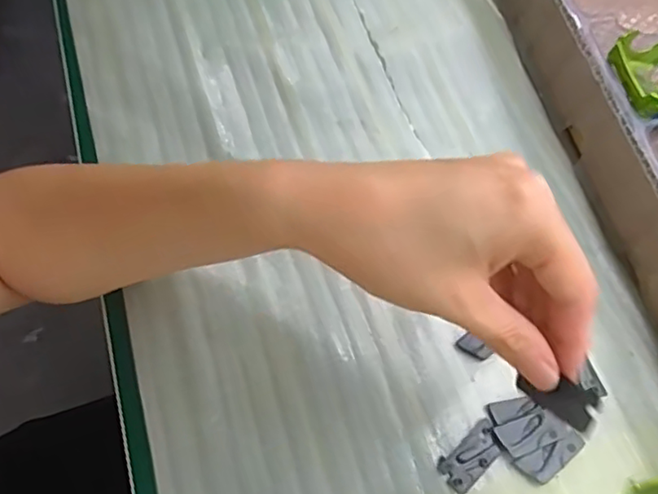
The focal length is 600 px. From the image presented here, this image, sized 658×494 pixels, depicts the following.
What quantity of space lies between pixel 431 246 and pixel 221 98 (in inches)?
9.42

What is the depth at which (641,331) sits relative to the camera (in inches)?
12.70

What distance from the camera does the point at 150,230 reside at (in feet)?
0.851

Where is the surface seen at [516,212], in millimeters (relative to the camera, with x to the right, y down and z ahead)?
(61, -11, 195)

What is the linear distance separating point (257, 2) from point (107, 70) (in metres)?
0.116

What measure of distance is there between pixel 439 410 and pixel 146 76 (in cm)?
28.2

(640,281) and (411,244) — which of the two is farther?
(640,281)

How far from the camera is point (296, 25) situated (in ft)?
1.403

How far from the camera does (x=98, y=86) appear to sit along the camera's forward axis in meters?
0.383

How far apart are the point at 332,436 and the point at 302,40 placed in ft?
0.876

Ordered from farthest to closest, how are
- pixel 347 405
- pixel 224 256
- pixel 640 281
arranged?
pixel 640 281, pixel 347 405, pixel 224 256

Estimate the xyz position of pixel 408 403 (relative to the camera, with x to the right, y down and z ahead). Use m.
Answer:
(0.039, 0.078, 0.297)

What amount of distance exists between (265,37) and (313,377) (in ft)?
0.798

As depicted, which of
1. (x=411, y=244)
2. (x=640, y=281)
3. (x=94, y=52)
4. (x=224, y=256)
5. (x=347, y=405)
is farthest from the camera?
(x=94, y=52)

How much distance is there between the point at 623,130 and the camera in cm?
32.7

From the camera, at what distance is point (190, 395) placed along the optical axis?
0.991 ft

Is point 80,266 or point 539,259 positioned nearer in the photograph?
point 539,259

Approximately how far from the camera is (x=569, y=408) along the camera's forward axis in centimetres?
22.0

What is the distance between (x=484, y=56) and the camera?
0.422 metres

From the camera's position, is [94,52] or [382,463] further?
[94,52]

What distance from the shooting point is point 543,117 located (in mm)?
392

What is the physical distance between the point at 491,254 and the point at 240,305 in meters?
0.154

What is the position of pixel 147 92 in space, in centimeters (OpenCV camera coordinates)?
(-11.8, -10.0, 39.5)
